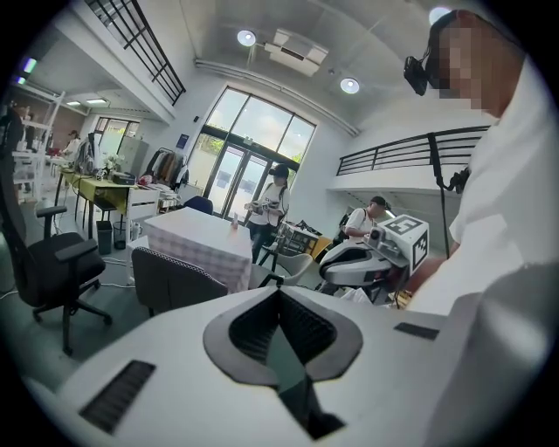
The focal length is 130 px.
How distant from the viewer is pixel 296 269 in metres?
1.242

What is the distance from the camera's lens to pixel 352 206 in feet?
15.595

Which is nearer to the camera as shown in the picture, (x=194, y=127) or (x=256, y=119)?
(x=194, y=127)

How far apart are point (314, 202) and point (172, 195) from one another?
423.5 cm

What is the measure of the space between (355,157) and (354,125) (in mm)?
1471

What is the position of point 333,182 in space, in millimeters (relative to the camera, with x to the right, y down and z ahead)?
(1851, -1420, 4233)

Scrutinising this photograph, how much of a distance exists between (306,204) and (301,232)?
145.5cm

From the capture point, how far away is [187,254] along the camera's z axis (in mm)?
670

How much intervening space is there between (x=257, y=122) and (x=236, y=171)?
5.993 ft

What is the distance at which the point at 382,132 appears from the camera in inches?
108.60

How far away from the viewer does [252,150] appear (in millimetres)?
3913

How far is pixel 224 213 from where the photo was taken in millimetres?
4148

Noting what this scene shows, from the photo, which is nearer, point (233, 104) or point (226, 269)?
point (226, 269)

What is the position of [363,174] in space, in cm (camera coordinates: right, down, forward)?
(225.6, -133.9, 305.0)

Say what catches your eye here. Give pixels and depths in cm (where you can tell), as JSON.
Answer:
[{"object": "table", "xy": [197, 240], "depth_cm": 68.6}, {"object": "dark chair", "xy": [171, 280]}]

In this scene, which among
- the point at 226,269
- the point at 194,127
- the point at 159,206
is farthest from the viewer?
the point at 194,127

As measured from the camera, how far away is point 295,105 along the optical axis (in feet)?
11.969

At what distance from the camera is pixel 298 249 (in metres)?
3.621
